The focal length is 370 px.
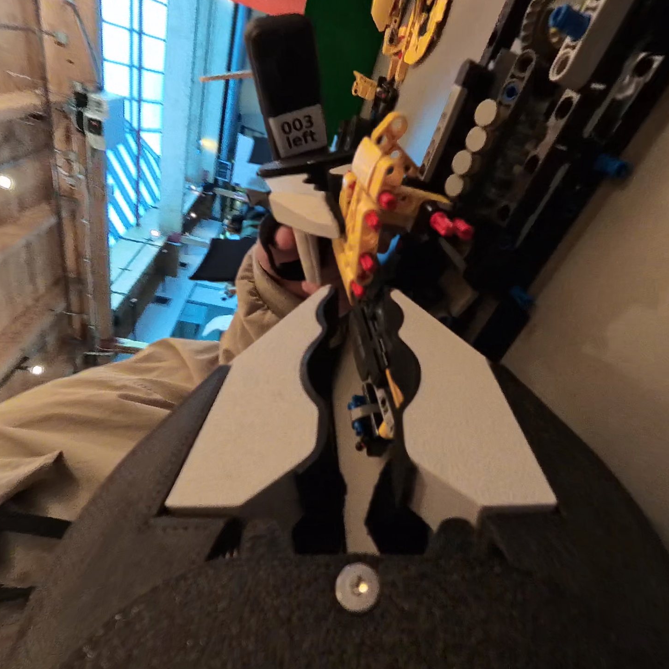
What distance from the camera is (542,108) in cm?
11.3

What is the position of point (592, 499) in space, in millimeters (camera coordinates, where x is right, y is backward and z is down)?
(45, -61, 28)

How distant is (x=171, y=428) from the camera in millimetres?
81

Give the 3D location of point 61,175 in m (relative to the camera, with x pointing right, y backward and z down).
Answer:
(-3.184, -4.698, -1.881)

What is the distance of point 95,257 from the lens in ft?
17.20

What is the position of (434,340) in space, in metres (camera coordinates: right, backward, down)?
(0.028, -0.102, 0.002)

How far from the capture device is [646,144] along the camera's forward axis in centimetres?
9.9

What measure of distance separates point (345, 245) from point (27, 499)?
0.43m

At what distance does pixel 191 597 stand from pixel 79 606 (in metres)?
0.02

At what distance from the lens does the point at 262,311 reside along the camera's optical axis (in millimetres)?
375

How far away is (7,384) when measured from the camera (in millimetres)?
4735

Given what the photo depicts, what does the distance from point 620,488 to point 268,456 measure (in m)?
0.06

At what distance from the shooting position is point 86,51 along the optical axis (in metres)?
4.25

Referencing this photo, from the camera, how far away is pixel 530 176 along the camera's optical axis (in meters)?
0.11

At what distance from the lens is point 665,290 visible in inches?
3.42
